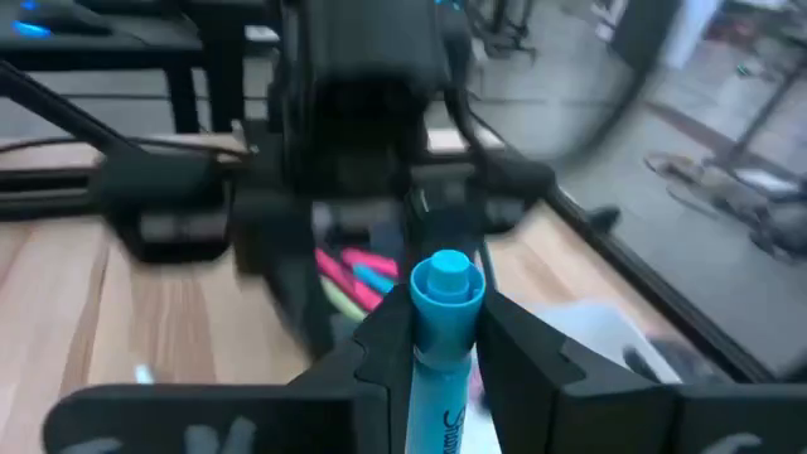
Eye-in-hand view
Give the up/down error between the gripper's forward axis and the marker near <447, 281>, measured in the wrist camera view. Give it in centimetres.
1.3 cm up.

